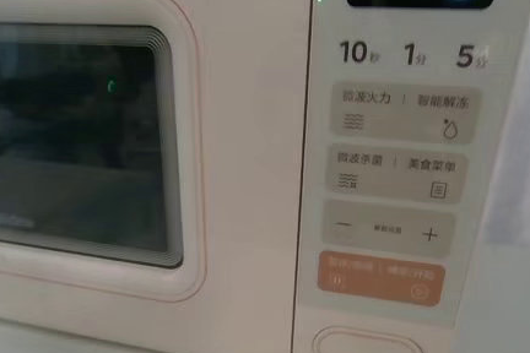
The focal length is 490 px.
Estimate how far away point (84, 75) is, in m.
0.236
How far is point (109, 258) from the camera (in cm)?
28.5
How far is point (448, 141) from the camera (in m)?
0.198
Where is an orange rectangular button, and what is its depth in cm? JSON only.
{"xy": [382, 278], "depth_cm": 23.4}
